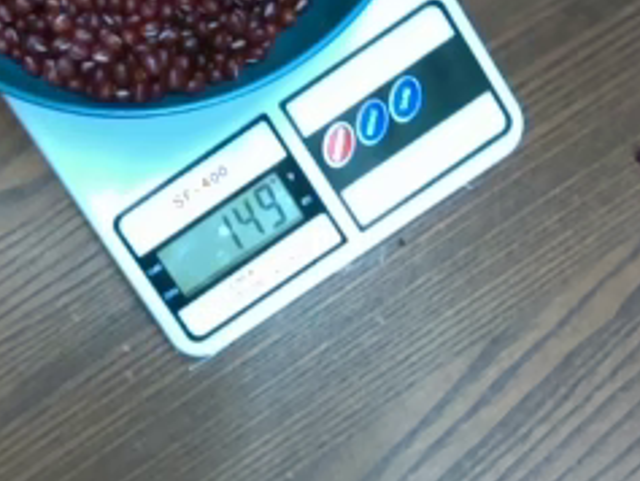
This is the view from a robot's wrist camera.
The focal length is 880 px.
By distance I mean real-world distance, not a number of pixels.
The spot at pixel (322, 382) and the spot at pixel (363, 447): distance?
Approx. 30 mm.
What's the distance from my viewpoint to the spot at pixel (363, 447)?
Approx. 344 mm.
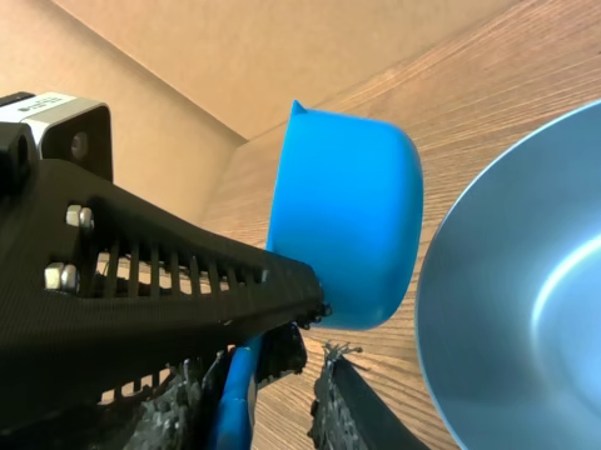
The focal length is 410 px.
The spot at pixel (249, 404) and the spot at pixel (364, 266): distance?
Approx. 50 mm.
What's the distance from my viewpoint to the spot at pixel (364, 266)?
Approx. 117 mm.
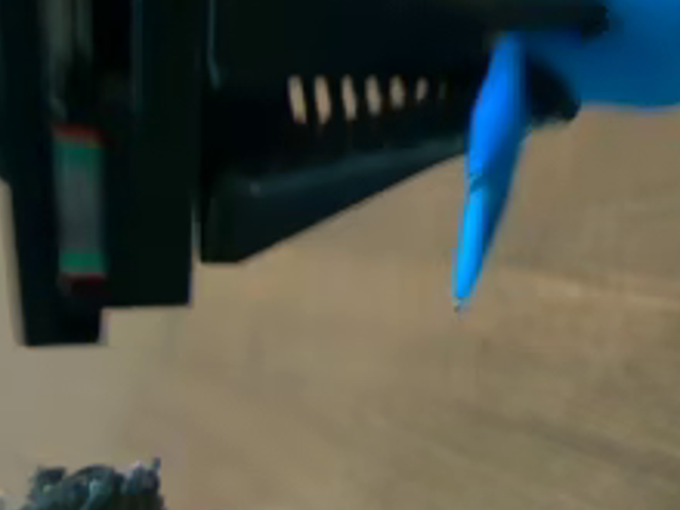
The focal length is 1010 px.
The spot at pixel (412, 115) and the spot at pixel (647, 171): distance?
Approx. 309 mm.
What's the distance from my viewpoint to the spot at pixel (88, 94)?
Approx. 141 mm.
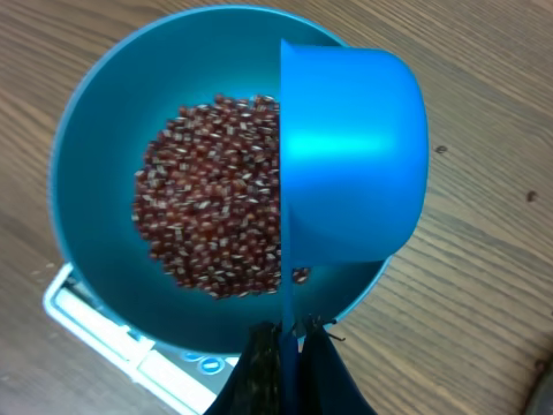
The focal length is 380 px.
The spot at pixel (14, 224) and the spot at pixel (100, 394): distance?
Approx. 137 mm.
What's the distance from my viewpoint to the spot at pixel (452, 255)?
Approx. 268 mm.
